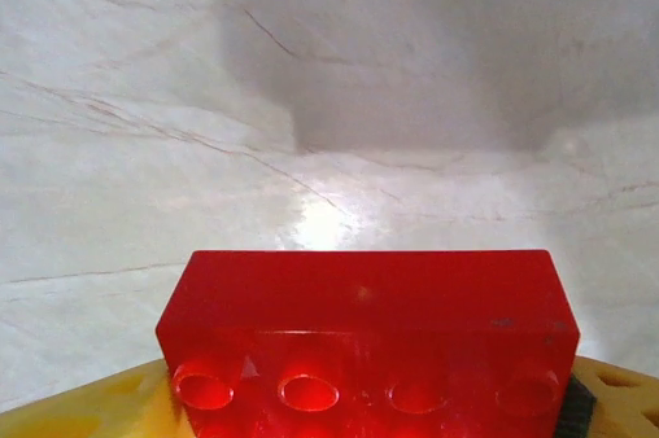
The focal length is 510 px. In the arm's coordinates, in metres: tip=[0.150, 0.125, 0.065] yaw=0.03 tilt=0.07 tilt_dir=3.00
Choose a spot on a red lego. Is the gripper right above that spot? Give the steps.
Red lego: at (369, 355)
Spot straight below the gripper: (370, 386)
Gap right in the image ≈ 0.001 m
Gap up in the image ≈ 0.018 m
Image right, in the arm's axes = (cos(yaw), sin(yaw)) = (cos(0.03), sin(0.03)) = (1.000, 0.030)
Image up, in the arm's axes = (-sin(yaw), cos(yaw)) = (-0.030, 1.000)
Move = gap right × image right + gap up × image up = 0.001 × (1.000, 0.030) + 0.018 × (-0.030, 1.000) = (0.000, 0.018) m
New position = tip + move = (0.150, 0.125) + (0.000, 0.018) = (0.150, 0.143) m
Distance to move = √(0.000² + 0.018²) = 0.018 m
Lined up (within 0.02 m)? 0.018 < 0.02, so yes
